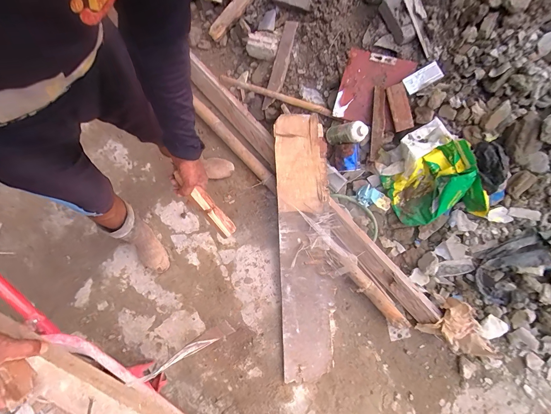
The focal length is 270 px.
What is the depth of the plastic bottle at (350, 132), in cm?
123.6
